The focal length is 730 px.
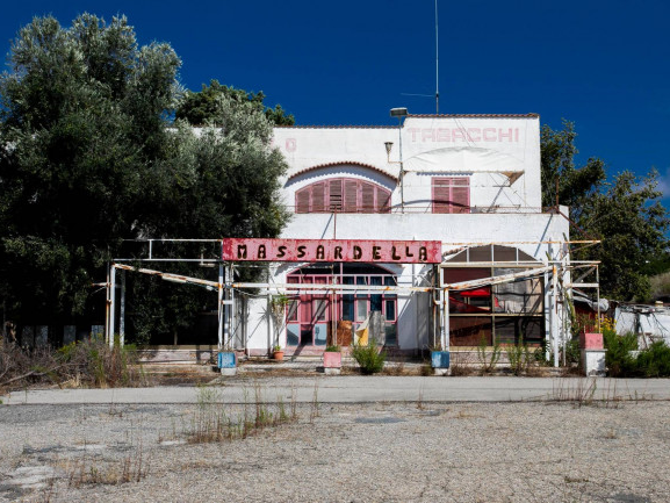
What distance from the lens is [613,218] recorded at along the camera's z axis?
34.9 meters

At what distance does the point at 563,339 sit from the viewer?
17995 mm

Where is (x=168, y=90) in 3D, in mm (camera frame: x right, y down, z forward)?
(-4610, -4482, 20229)

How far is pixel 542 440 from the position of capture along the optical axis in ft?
26.6

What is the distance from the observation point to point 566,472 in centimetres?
663

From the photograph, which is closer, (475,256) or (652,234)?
(475,256)

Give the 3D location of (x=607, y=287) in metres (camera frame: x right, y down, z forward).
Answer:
(13.29, 1.75, 35.22)

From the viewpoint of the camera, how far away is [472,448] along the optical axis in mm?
7674

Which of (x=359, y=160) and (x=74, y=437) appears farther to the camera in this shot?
(x=359, y=160)

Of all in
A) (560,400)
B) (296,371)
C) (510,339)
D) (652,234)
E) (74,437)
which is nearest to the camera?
(74,437)

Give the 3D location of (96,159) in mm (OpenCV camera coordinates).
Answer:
(-5580, -2151, 17100)

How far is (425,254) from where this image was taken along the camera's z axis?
60.8 ft

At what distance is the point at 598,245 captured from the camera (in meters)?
33.9

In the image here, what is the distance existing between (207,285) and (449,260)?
303 inches

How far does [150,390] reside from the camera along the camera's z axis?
13.3m

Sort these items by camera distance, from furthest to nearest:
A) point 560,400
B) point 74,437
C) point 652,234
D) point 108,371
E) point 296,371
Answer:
point 652,234
point 296,371
point 108,371
point 560,400
point 74,437

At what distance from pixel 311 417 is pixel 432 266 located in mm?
11881

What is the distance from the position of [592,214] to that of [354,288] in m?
20.2

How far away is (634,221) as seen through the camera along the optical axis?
3474 cm

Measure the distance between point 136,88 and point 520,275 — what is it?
37.7 ft

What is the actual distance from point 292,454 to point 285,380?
806 cm

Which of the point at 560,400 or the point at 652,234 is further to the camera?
the point at 652,234

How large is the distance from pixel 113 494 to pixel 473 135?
20.8 meters
